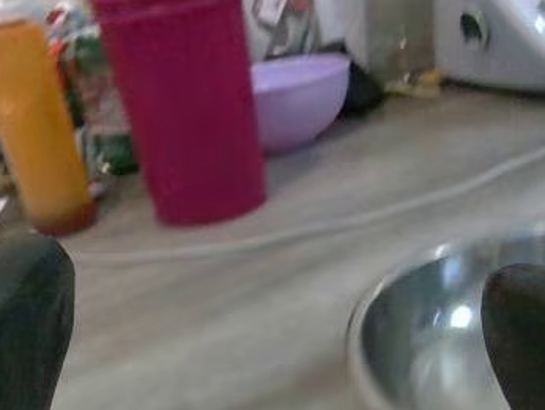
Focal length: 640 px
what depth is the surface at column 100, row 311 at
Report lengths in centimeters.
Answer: 34.0 centimeters.
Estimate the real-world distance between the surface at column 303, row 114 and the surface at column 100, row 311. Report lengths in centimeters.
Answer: 26.6 centimeters.
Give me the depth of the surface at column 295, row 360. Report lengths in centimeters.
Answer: 26.6 centimeters.
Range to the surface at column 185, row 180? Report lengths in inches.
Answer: 16.8 inches.
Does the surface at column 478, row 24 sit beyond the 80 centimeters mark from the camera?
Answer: No.
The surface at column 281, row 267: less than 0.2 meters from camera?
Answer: No.
